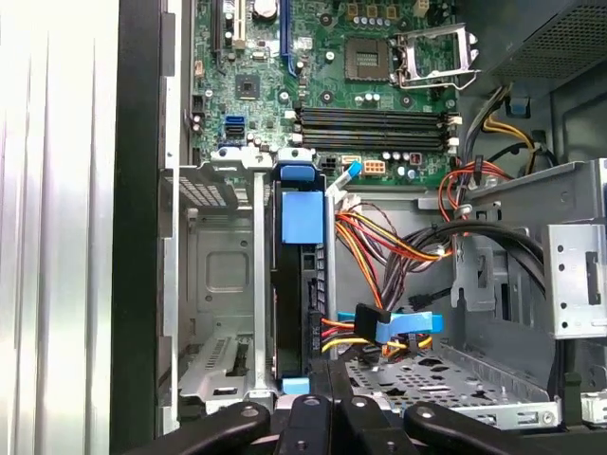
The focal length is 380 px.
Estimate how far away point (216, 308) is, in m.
0.331
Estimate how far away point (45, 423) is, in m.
0.315
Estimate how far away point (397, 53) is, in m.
0.350
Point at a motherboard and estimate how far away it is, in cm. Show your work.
Pixel: (298, 73)
Edges: (194, 87), (456, 93)
Size in pixels = √((456 - 194)² + (93 - 87)²) = 262 px
Actual size ≈ 24.3 cm
Depth = focal length × actual size / size in pixels = 380 × 24.3 / 262 = 35.2 cm
